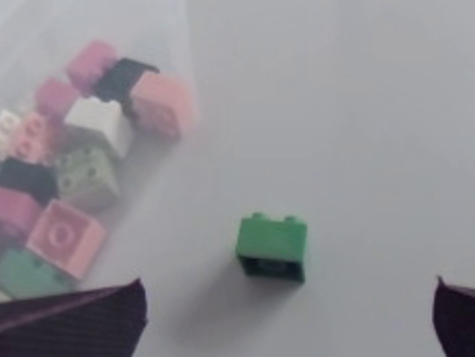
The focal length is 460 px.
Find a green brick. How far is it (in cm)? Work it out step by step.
Position in the image: (273, 239)
Edge pixels: (236, 244), (303, 249)
Span in the image = √((303 - 236)² + (249 - 244)²) = 67 px
True span ≈ 3.1 cm
Distance = focal length · true span / span in the image = 460 · 3.1 / 67 = 21.3 cm
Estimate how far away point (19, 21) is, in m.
0.121
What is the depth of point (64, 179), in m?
0.188
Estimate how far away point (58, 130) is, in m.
0.170
